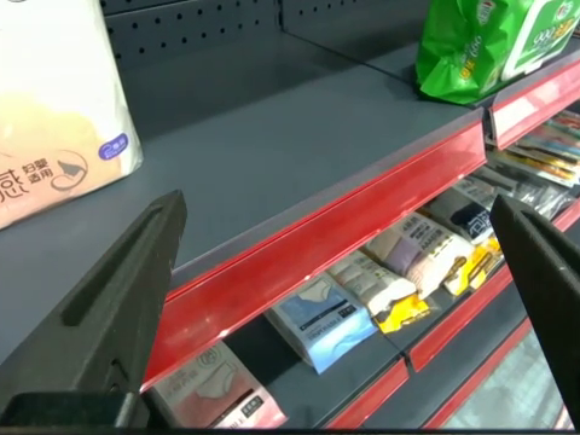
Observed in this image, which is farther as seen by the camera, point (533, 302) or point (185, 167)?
point (185, 167)

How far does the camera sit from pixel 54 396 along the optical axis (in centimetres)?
6.6

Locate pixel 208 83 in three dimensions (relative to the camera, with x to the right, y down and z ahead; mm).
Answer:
(-83, -135, 411)

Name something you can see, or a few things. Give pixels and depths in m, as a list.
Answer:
- tissue pack [9, 121]: 0.236 m

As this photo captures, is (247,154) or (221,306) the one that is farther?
(247,154)

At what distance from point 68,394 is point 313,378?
22.84 inches

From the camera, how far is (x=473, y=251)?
68.4 centimetres

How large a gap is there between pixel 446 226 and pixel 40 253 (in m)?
0.633

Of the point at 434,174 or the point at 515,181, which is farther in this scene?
the point at 515,181

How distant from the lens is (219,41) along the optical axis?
50.5 cm

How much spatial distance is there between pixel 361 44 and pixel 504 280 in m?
0.535

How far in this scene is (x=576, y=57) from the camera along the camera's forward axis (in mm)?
402

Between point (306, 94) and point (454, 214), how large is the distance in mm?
457

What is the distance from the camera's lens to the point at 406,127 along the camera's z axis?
0.322 metres

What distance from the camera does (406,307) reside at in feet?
2.184

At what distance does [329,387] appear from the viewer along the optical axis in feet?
1.932

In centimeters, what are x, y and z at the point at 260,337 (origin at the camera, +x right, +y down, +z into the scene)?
(-4.9, 20.1, 65.5)

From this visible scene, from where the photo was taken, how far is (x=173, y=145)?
0.325 metres
